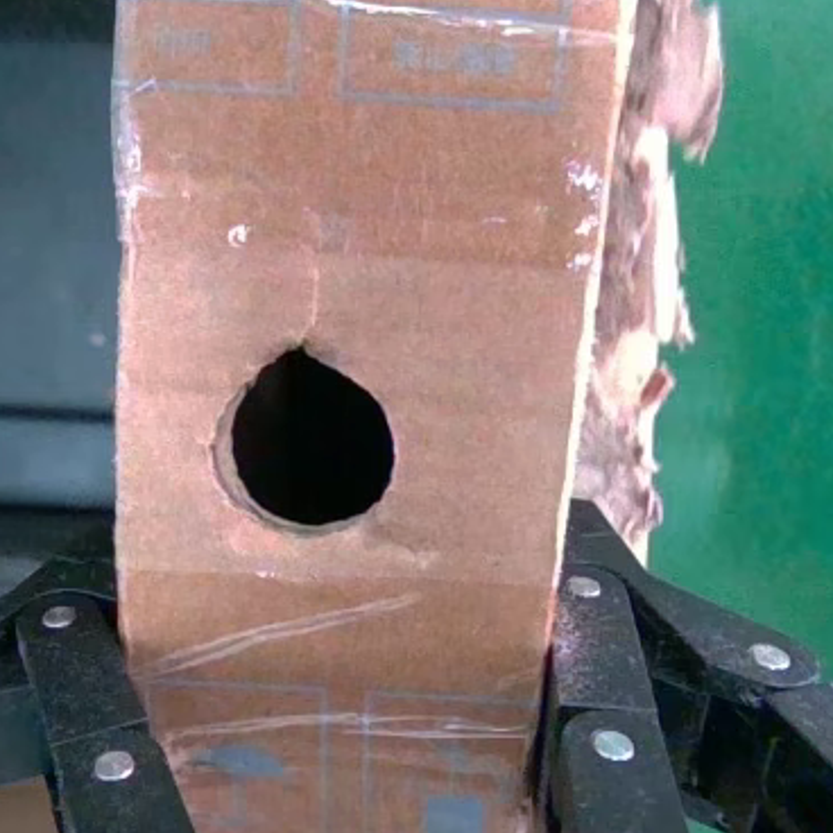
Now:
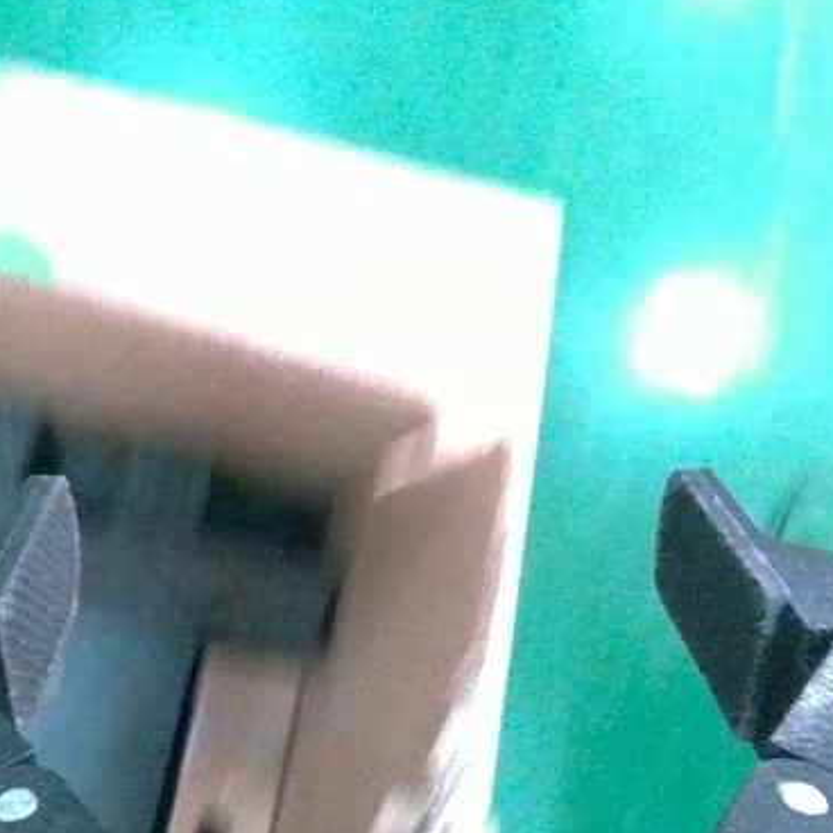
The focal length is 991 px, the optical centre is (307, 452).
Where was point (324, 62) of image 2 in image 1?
out of view
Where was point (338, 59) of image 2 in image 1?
out of view
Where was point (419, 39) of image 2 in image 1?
out of view
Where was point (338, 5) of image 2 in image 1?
out of view
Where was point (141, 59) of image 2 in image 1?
out of view
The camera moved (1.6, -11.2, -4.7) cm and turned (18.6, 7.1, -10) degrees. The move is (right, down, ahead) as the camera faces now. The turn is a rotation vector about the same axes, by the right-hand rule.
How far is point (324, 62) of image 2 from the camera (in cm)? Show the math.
Match in image 1: out of view, so can't triangulate
Estimated depth ≈ 50.9 cm
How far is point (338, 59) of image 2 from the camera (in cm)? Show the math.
Match in image 1: out of view, so can't triangulate
Estimated depth ≈ 51.1 cm
